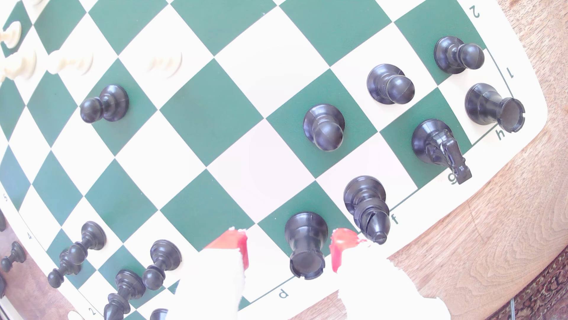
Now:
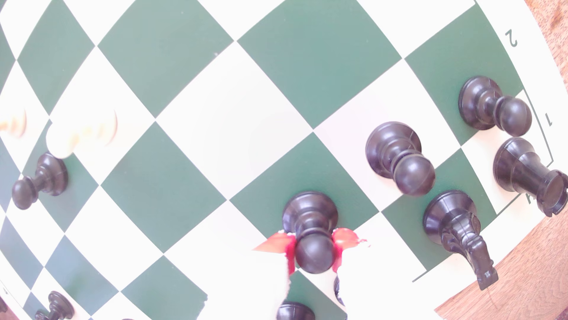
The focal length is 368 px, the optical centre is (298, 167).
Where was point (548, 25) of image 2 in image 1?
[507, 4]
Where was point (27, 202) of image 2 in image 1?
[94, 116]
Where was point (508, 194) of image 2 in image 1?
[480, 129]
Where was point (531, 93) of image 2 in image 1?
[493, 52]
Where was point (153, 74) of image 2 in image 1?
[215, 25]
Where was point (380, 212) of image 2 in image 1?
[378, 132]
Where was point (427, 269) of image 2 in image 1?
[418, 187]
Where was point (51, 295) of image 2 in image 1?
[86, 225]
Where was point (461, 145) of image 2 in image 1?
[437, 85]
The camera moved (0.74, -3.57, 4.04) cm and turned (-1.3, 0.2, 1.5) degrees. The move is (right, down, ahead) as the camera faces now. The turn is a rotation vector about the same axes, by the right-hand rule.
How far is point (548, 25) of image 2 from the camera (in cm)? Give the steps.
Match in image 1: (507, 4)
Lens distortion: too large to triangulate
Depth by eye ≈ 9.8 cm
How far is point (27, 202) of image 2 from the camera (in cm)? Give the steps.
Match in image 1: (94, 116)
Lens distortion: too large to triangulate
Depth by eye ≈ 9.3 cm
